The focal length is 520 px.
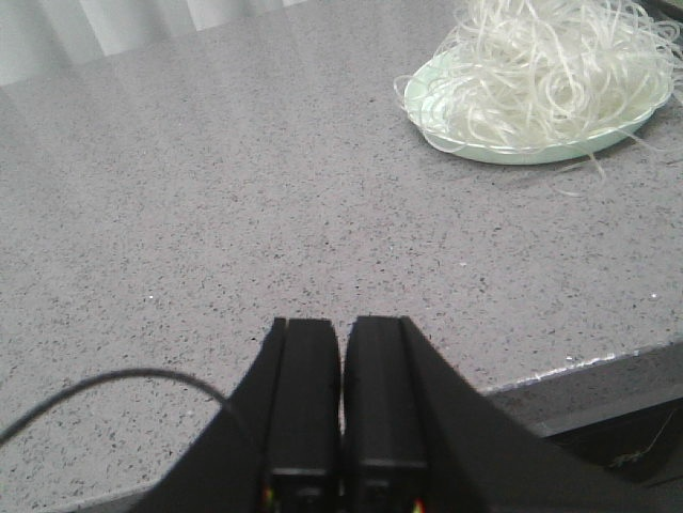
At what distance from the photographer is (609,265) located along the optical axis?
0.282 meters

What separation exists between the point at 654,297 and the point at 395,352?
0.700 feet

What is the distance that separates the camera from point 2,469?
26.4cm

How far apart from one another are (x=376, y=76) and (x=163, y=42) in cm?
39.7

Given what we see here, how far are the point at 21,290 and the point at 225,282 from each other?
160mm

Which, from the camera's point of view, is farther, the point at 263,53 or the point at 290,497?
the point at 263,53

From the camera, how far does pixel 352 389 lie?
0.093 metres

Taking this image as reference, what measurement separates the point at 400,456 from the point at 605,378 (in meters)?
0.209

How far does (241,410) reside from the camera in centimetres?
8.1

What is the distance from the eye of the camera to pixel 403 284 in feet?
0.992

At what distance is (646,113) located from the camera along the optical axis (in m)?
0.337

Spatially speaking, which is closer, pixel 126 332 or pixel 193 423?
pixel 193 423

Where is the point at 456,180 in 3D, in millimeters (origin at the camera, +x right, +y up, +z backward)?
(80, 37, -368)

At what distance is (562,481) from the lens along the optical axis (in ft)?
0.201

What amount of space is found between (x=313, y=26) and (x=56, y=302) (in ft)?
1.567

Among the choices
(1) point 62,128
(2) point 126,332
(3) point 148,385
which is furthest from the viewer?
(1) point 62,128

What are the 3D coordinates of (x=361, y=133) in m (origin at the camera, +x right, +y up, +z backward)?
(0.016, 0.085, -0.446)

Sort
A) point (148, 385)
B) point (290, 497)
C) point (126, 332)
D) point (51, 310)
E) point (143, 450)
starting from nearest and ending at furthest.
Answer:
point (290, 497) < point (143, 450) < point (148, 385) < point (126, 332) < point (51, 310)

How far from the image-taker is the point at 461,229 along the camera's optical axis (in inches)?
12.88

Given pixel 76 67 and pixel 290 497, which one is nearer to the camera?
pixel 290 497

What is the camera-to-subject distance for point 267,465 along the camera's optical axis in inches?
2.87

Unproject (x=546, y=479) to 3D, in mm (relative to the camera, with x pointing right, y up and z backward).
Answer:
(24, -29, -62)

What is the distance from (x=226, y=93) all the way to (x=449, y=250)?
359 millimetres
